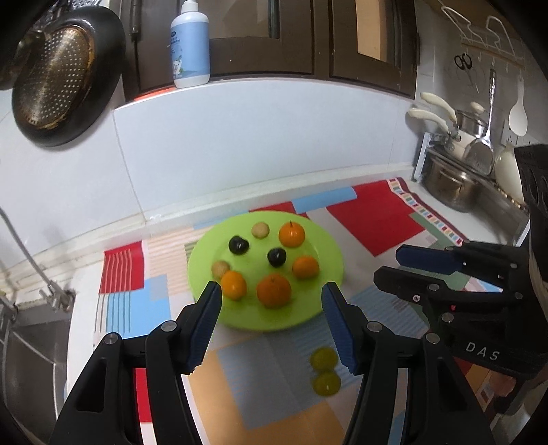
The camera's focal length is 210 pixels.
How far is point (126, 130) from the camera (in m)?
0.227
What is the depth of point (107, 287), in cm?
25.1
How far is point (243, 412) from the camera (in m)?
0.151
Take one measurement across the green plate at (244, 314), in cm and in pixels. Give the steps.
True size: about 21.3 cm
Edges: (187, 271), (343, 271)
Size in pixels = 343 - 187 = 156 px
